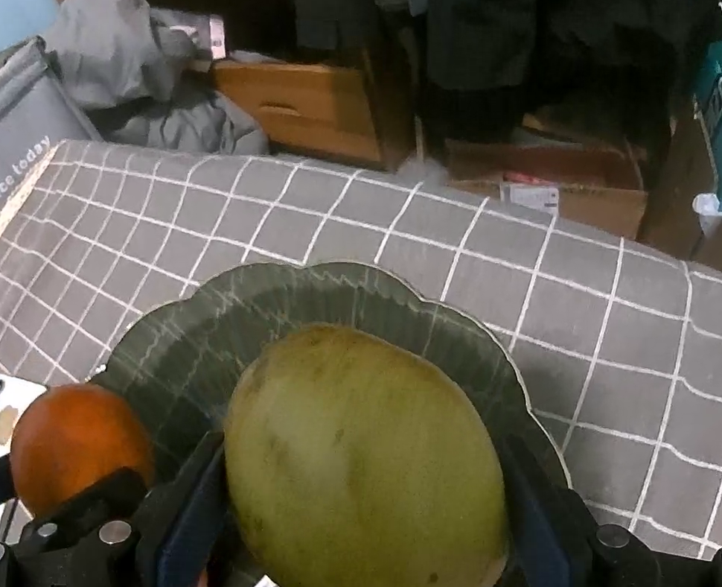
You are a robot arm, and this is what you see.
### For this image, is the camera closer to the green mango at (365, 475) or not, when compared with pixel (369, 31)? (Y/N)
Y

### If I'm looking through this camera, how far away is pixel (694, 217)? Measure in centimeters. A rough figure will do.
Roughly 35 cm from the viewpoint.

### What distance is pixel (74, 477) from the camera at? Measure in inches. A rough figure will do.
Maybe 5 in.

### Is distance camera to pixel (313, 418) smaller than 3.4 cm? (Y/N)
N

